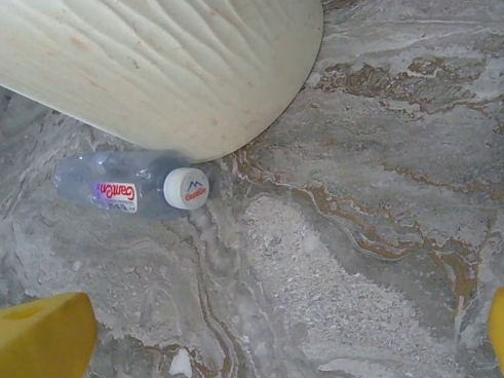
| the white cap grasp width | 3.4 cm |
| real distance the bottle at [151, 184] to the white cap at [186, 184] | 2.8 cm |
